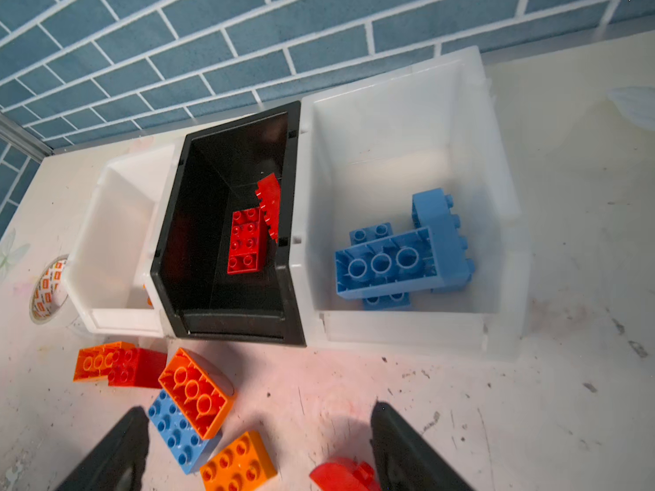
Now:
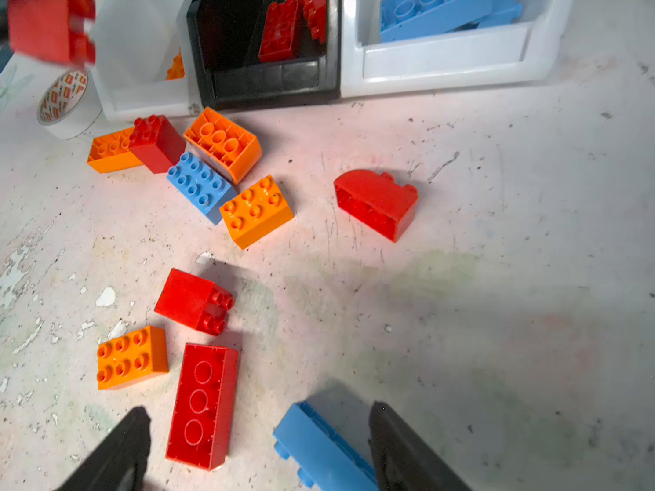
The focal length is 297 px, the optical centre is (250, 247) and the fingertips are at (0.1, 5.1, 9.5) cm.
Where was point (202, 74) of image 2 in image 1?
[171, 315]
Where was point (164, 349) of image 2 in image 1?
out of view
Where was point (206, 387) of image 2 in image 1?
out of view
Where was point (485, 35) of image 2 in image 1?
[441, 318]
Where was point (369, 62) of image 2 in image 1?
[329, 324]
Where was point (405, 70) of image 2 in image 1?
[367, 333]
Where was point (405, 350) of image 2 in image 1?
out of view
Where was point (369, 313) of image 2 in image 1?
out of view
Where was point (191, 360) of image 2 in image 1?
out of view
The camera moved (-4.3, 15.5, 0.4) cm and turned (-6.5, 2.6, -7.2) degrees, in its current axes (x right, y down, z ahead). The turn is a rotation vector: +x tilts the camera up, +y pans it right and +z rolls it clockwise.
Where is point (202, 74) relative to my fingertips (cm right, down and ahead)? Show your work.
Same point in image 1: (171, 315)
Lens distortion: small, but non-square pixels can throw off triangulation
Depth by eye: about 25.5 cm
Right of the camera: about -4.2 cm
Down from the camera: about -14.0 cm
From the fingertips = (right, down, depth) - fingertips = (-4.2, -14.0, 25.5) - (0.1, 5.1, 9.5) = (-4.3, -19.1, 16.0) cm
Between the fingers? no
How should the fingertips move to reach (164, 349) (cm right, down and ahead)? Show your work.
Same point in image 1: out of view, so can't triangulate
Depth by eye: about 22.9 cm
Right of the camera: about -6.7 cm
Down from the camera: about 7.3 cm
From the fingertips = (right, down, depth) - fingertips = (-6.7, 7.3, 22.9) - (0.1, 5.1, 9.5) = (-6.8, 2.2, 13.4) cm
Between the fingers? no
